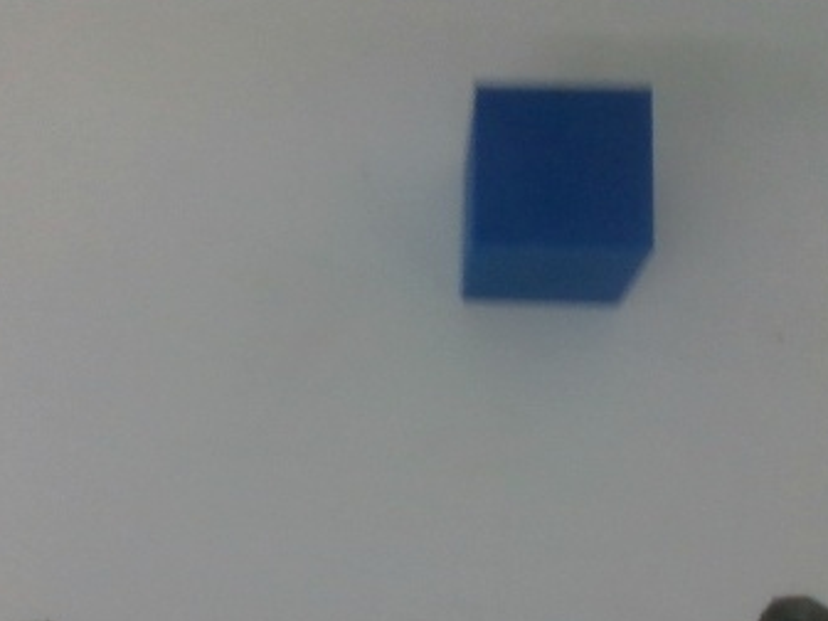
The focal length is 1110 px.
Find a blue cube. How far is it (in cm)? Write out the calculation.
Location: (558, 190)
Edges: (557, 300), (561, 86)
Size in the image = sqrt((561 - 557)**2 + (300 - 86)**2) = 214 px
Actual size ~ 6.3 cm
Depth = focal length * actual size / size in the image = 1110 * 6.3 / 214 = 32.7 cm
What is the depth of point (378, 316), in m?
0.350
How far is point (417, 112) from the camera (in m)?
0.367
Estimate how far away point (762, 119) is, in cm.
36.1
